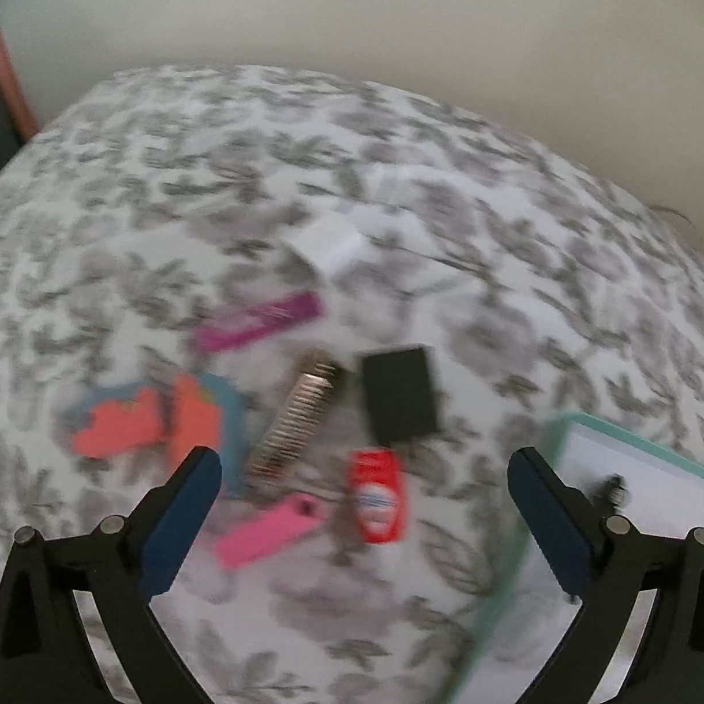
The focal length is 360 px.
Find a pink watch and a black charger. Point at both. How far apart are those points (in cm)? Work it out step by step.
Pink watch: at (269, 531), depth ≈ 14.1 cm
Black charger: at (401, 401), depth ≈ 18.9 cm
Gap across the image ≈ 8.3 cm
Depth gap = 18.9 − 14.1 = 4.8 cm
Total distance = √(gap across the image² + depth gap²) = √(8.3² + 4.8²) = 9.6 cm
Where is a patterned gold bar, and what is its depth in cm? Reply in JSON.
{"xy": [298, 422], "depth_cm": 19.3}
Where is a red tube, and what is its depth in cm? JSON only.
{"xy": [377, 497], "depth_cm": 17.6}
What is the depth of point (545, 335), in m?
0.234
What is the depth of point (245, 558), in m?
0.137
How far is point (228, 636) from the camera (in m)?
0.153
